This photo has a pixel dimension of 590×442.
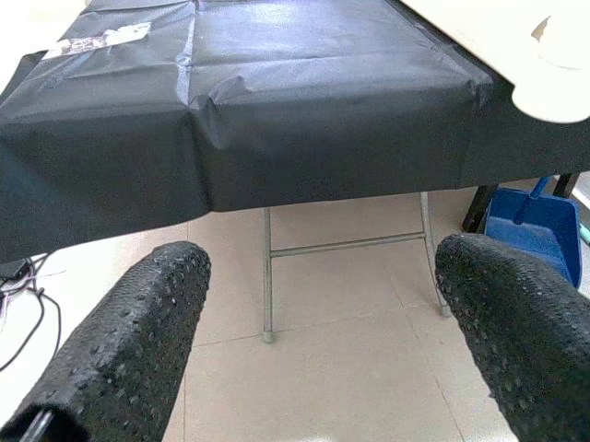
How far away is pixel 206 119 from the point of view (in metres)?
0.293

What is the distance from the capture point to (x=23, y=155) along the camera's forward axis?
27.8 cm

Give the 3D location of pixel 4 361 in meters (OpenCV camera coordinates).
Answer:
(-0.656, 0.313, 0.830)

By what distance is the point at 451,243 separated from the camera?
96mm

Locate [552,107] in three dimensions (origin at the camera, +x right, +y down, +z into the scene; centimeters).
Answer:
(19.4, -8.7, 28.7)

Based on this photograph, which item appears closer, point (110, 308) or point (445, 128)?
point (110, 308)

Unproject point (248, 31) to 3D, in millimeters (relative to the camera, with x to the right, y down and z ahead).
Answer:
(-56, -206, 409)

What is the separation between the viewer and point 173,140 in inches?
11.55

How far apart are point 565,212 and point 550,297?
1.122m

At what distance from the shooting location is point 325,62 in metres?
0.347

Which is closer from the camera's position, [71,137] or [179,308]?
[179,308]

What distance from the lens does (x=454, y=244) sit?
3.69 inches

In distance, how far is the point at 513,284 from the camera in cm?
7.2

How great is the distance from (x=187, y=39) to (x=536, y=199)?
961mm

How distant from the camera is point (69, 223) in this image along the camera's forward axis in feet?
0.995

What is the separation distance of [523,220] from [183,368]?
1142 millimetres

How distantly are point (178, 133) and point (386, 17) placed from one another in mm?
292

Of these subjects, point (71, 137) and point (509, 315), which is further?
point (71, 137)

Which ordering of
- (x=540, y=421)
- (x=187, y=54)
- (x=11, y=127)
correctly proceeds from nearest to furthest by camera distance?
(x=540, y=421) → (x=11, y=127) → (x=187, y=54)

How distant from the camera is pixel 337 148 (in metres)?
0.315

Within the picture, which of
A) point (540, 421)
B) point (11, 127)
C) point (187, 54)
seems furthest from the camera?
point (187, 54)

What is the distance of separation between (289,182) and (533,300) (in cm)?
26.5

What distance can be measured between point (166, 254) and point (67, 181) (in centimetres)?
26.1
